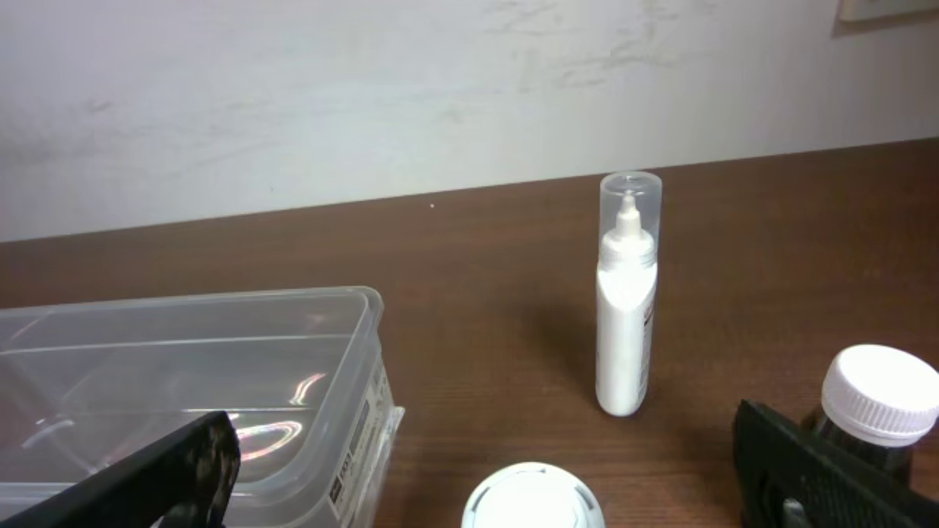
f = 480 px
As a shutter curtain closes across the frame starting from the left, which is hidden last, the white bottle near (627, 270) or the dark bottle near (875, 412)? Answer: the dark bottle
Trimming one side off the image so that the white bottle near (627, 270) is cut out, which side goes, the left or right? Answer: right
